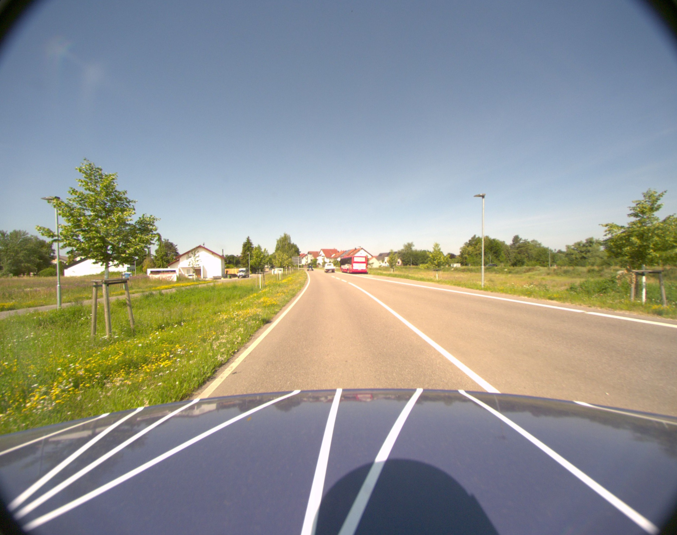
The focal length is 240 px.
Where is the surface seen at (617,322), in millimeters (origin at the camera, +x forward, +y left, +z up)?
(5926, -6927, -1295)

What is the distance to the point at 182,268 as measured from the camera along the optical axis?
57698 millimetres

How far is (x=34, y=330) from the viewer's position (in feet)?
27.6

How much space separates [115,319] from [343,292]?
35.4ft

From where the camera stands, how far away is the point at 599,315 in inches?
263

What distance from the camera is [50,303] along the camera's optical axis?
1504 cm

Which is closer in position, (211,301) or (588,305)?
(588,305)

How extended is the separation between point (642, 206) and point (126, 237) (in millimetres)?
15872

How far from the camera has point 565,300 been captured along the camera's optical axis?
8801mm

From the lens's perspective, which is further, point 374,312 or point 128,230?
point 374,312

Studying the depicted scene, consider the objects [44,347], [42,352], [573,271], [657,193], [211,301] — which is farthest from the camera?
[573,271]

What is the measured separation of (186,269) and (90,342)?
60.7 meters

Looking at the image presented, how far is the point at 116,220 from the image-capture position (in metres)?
5.91

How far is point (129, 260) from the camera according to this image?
6102 mm

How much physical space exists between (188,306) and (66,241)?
373 inches

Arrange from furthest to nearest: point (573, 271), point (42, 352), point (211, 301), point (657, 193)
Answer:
point (573, 271) → point (211, 301) → point (657, 193) → point (42, 352)

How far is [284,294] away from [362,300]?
16.3ft

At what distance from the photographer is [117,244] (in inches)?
234

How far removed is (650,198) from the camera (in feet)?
25.2

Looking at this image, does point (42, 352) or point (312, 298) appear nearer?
point (42, 352)

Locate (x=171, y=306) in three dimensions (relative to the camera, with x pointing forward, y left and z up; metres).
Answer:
(13.80, 9.79, -2.11)

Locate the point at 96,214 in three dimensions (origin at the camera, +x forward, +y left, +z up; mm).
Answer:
(5785, 5918, 1346)

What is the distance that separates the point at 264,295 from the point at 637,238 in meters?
16.1
